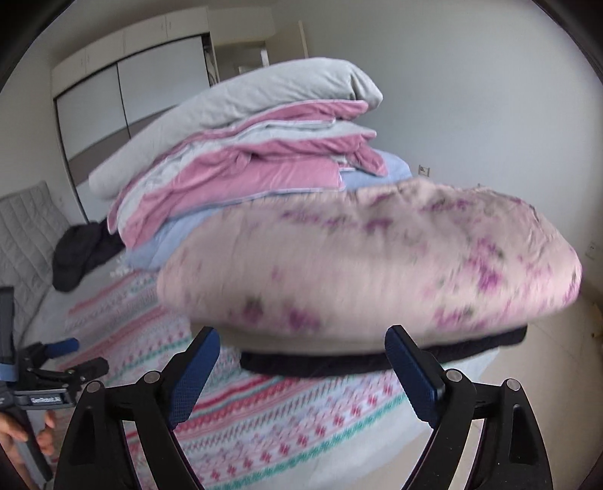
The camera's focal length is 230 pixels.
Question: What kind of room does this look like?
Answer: It looks like a bedroom with a bed and a wardrobe.

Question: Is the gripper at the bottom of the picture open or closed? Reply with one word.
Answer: Open

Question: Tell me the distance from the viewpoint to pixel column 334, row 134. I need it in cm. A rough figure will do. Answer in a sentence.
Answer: That's 51 cm.

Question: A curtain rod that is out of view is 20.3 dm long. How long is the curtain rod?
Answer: The curtain rod is 20.3 dm long.

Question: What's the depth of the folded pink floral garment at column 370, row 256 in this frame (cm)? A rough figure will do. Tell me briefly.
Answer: 19 cm or so.

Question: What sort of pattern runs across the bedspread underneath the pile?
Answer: It has rows of colorful stripes with small repeating motifs.

